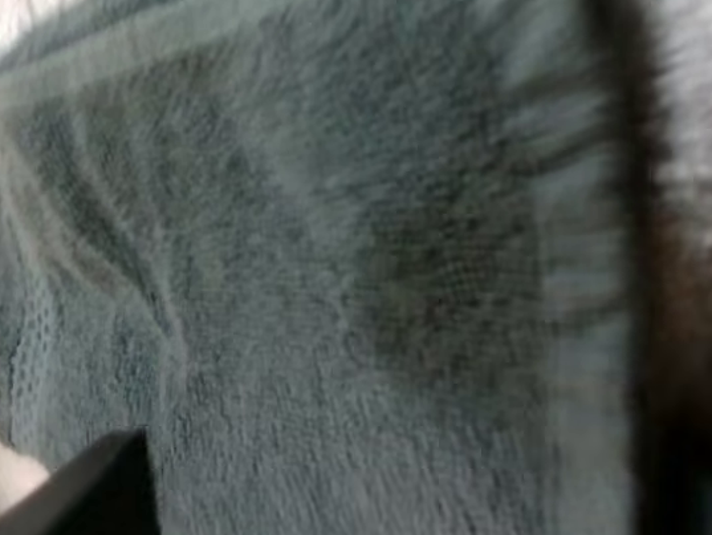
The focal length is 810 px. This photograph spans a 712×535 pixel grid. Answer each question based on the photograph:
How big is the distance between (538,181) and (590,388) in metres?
0.03

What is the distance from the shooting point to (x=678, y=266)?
96mm

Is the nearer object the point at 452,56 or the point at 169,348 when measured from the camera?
the point at 452,56

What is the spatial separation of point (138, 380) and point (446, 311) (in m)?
0.14

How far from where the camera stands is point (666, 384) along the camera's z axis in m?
0.10

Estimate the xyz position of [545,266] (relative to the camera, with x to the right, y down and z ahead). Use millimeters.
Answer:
(26, 0, 110)

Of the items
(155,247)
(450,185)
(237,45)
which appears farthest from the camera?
(155,247)

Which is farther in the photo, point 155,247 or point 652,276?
point 155,247

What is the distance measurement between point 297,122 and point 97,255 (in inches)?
4.39

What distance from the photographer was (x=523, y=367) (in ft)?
0.39

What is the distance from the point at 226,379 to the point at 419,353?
74mm

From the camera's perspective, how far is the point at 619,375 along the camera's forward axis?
0.350ft

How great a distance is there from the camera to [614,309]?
10.4cm

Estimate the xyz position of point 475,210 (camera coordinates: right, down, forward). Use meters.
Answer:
(0.017, -0.008, 0.116)

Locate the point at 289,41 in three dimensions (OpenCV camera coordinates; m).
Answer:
(-0.011, -0.037, 0.135)

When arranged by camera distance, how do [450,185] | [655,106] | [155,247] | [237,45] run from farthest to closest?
[155,247] → [237,45] → [450,185] → [655,106]

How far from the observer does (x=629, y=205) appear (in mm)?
98

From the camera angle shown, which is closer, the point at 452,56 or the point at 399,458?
the point at 452,56

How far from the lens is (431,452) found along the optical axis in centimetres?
14.2

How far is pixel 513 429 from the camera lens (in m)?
0.12

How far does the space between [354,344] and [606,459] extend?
5.2 centimetres

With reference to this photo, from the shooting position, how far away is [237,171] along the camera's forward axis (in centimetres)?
16.1
